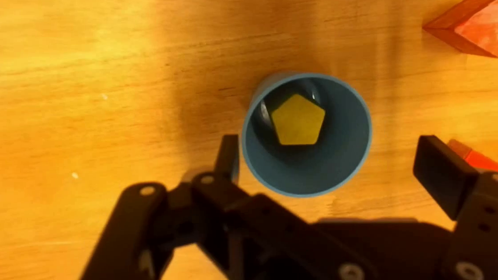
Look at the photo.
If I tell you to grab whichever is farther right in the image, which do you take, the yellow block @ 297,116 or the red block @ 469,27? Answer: the red block
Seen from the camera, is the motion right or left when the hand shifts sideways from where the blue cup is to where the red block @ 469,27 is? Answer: right
